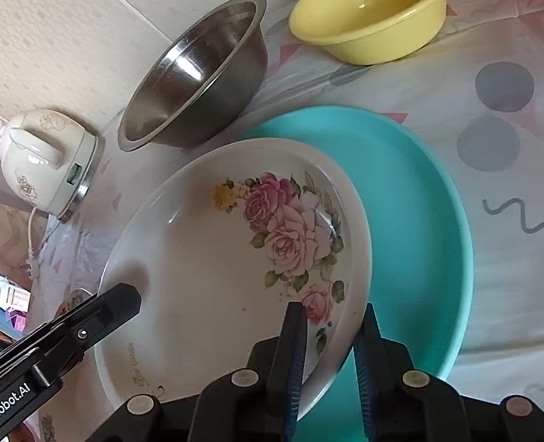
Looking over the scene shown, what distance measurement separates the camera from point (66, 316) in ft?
0.518

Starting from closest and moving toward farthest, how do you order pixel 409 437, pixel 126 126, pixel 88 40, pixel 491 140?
pixel 409 437, pixel 491 140, pixel 126 126, pixel 88 40

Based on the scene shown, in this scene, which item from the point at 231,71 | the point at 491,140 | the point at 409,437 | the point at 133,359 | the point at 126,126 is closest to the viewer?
the point at 409,437

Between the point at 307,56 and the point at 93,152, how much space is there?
386 mm

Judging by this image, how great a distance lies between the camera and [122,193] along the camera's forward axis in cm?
35.5

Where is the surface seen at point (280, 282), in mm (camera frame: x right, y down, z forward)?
(3, 27, 149)

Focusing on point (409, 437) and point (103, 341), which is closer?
point (409, 437)

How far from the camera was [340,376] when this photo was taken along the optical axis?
0.130m

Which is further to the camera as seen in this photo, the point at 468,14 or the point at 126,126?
the point at 126,126

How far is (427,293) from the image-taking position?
120mm

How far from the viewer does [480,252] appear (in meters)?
0.116

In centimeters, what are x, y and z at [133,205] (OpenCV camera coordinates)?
(-13.8, -1.5, 32.1)

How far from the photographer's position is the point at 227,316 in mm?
153

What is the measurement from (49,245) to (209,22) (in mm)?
465

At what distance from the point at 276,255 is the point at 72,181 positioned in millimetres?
429

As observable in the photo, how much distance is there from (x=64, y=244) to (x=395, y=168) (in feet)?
1.570

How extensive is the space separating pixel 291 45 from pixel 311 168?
182 millimetres

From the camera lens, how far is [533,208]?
107 mm

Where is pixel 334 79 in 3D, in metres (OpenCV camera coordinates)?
(0.039, -0.095, 0.213)

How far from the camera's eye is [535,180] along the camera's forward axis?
0.359 feet

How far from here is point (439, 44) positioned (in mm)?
169

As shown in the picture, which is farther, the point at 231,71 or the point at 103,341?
the point at 231,71

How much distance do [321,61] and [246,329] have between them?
192 mm
